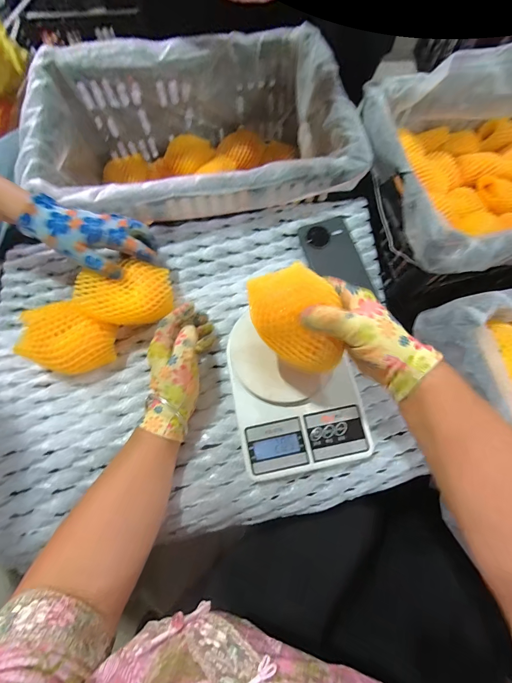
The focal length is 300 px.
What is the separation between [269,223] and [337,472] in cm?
37.3

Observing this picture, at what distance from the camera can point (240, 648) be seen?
237mm

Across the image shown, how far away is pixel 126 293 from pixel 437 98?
0.606m

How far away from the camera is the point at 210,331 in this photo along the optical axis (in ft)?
1.355

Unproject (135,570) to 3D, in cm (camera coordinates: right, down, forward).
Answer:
(-12.1, 23.0, 30.4)

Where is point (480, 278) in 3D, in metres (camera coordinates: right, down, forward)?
(0.449, -0.125, 0.607)

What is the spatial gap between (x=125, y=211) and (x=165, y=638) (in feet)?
1.616

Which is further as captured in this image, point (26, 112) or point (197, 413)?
point (26, 112)

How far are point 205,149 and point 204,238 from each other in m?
0.325

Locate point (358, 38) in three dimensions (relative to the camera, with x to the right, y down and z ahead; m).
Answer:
(0.198, -0.584, 0.585)

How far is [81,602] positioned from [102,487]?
0.301 feet

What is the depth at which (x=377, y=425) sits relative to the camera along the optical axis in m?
0.383

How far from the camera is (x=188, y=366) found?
1.122 ft

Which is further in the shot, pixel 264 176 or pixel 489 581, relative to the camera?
pixel 264 176

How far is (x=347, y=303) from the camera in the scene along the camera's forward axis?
292 millimetres

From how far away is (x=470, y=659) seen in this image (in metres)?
0.299

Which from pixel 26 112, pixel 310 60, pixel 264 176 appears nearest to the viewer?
pixel 264 176

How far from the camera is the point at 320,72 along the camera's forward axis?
522 millimetres

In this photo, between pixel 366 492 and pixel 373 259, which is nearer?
pixel 366 492

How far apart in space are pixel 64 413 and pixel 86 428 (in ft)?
0.120

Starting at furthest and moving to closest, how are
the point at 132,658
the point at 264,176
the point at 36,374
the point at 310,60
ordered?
the point at 310,60
the point at 264,176
the point at 36,374
the point at 132,658

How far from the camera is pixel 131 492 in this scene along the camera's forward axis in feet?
1.035

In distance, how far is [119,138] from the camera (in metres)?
0.670
